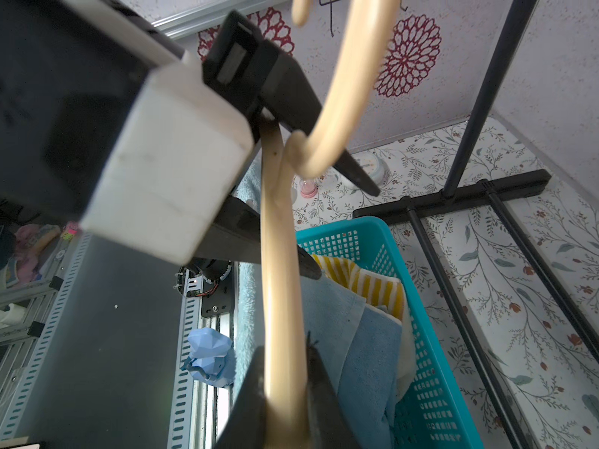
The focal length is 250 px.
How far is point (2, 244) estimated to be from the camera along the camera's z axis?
100.9 cm

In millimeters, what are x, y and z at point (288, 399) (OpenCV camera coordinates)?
(-3, 44, 68)

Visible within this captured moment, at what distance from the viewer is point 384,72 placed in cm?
62.8

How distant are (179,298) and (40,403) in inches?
12.88

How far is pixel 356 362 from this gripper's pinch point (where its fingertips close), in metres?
0.28

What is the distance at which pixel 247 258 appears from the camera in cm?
12.2

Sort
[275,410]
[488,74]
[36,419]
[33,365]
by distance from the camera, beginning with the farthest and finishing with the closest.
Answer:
[33,365]
[36,419]
[488,74]
[275,410]

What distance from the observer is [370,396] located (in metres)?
0.32

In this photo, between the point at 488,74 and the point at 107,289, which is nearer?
the point at 488,74

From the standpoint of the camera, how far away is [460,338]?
1.410ft

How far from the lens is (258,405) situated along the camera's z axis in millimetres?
65

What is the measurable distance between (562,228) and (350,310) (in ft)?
1.49

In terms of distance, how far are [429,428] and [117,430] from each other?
20.68 inches

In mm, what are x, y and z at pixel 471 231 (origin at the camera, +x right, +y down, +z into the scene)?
(346, 12, 524)

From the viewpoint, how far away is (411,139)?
695 millimetres

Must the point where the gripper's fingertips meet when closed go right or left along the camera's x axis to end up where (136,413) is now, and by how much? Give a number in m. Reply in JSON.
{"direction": "left", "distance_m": 0.298}

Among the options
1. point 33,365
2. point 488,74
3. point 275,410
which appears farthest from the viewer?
point 33,365

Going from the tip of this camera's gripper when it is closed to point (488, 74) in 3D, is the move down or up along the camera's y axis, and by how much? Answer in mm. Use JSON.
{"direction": "up", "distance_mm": 237}

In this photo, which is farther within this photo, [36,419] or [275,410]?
[36,419]

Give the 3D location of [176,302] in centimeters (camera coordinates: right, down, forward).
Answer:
(-28.0, 16.5, 56.2)

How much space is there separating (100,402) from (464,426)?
615 mm

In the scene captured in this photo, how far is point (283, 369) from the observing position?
0.235ft

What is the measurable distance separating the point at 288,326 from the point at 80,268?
0.87 m

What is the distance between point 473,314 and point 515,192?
0.868 feet

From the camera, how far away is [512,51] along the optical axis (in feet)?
1.06

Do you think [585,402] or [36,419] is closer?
[585,402]

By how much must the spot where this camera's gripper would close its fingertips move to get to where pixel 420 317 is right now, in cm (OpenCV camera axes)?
(17.1, 7.0, 26.1)
